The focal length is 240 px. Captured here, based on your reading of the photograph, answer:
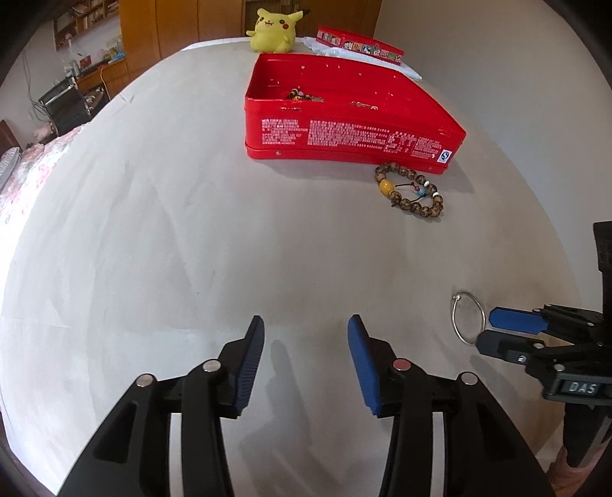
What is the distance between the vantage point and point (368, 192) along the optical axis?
0.213m

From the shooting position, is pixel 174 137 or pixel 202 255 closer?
pixel 202 255

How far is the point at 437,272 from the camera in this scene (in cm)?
17.9

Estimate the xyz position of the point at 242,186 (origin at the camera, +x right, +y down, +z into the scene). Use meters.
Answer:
(-0.057, -0.066, 0.198)

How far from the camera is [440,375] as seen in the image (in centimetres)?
13.6

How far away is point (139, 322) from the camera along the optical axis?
13.0 cm

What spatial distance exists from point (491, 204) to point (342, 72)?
0.319 m

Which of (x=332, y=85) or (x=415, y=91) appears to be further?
(x=332, y=85)

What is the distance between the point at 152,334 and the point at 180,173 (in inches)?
6.15

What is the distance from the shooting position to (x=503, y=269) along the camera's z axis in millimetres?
193

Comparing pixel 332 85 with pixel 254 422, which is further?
pixel 332 85

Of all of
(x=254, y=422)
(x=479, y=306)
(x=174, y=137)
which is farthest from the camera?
(x=174, y=137)

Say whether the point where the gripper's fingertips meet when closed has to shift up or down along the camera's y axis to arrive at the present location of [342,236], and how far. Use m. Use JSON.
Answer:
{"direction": "up", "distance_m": 0.053}

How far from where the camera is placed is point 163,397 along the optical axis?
0.062 metres

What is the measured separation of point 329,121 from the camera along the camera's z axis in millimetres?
187

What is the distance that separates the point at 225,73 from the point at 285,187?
387 millimetres

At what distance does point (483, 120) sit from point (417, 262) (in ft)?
3.256

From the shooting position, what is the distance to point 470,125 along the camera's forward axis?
16.00 inches

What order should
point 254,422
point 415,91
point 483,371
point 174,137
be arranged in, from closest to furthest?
point 254,422 → point 483,371 → point 174,137 → point 415,91

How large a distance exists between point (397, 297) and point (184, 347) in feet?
0.499

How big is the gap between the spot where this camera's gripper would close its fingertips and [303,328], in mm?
17

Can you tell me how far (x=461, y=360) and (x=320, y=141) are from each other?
23.1cm

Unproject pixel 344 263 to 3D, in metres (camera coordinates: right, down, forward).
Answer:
(0.028, 0.002, 0.172)

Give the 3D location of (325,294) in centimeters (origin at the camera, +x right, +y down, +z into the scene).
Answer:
(1.3, 2.4, 15.8)

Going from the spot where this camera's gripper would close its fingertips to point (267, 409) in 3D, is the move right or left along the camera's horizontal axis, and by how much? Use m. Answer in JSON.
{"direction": "left", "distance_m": 0.022}

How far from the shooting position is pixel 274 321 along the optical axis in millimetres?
145

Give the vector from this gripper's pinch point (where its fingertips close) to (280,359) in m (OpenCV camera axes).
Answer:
(-0.015, 0.026, 0.003)
